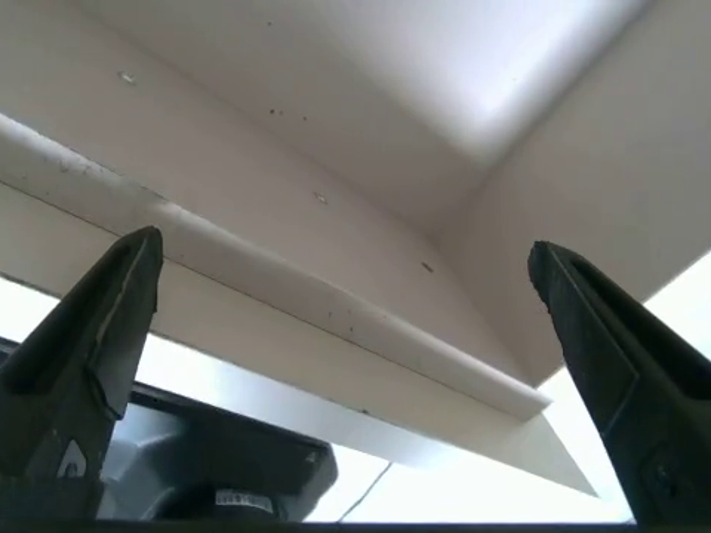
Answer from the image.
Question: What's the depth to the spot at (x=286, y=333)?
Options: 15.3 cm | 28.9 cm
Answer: 15.3 cm

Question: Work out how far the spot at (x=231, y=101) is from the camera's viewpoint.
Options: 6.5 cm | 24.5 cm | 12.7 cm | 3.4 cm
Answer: 24.5 cm

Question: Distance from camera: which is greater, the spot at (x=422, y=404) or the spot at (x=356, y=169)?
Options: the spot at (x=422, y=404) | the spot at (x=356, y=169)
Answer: the spot at (x=356, y=169)

